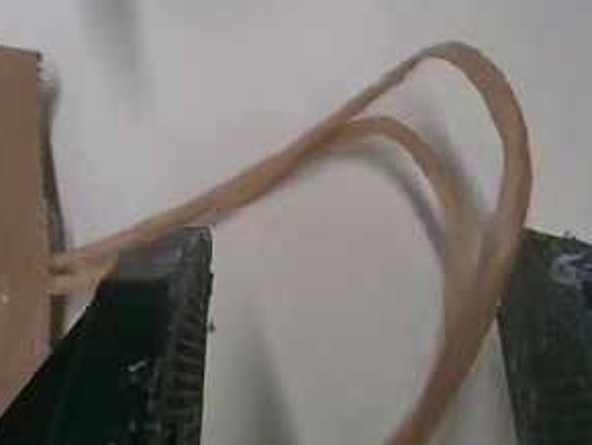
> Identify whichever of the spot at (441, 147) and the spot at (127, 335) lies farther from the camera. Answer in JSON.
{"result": "spot at (441, 147)"}
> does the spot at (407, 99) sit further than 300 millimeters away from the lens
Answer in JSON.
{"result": false}
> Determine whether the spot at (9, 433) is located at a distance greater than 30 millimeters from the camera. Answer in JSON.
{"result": true}
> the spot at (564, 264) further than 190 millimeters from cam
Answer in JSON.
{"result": false}
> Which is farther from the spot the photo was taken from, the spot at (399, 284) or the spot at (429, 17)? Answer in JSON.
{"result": "spot at (429, 17)"}
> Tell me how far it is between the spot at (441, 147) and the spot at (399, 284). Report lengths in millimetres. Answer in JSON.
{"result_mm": 26}
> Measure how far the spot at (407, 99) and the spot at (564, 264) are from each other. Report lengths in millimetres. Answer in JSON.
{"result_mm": 70}
